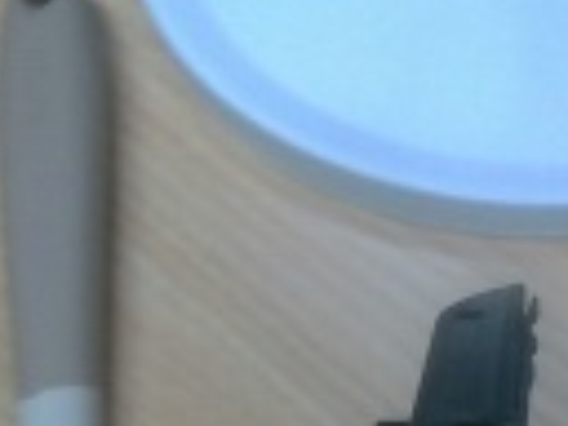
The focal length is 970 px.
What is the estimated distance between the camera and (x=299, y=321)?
0.690 feet

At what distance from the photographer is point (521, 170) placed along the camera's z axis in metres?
0.21

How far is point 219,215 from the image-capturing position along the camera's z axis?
23.0cm

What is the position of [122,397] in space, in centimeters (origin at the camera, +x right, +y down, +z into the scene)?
(-3.2, 3.8, 20.6)

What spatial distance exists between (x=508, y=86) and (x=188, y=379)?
0.10 metres

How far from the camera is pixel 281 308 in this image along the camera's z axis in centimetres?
21.3

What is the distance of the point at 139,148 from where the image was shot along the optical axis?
244mm

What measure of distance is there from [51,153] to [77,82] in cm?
2.1

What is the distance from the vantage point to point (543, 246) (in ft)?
0.70

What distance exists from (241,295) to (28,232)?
4.5 cm

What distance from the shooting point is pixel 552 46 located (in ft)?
0.77

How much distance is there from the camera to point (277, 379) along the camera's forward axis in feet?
0.67

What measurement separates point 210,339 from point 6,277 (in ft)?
0.16

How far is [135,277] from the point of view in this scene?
22.3 cm

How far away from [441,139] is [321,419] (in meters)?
0.07

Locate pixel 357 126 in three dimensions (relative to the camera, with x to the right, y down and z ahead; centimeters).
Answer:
(1.7, -2.0, 22.8)

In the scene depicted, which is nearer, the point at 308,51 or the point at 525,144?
the point at 525,144

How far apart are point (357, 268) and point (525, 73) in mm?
64

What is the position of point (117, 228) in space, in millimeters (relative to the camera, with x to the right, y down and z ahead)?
(-35, 4, 231)

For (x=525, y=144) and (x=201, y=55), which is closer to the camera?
(x=525, y=144)
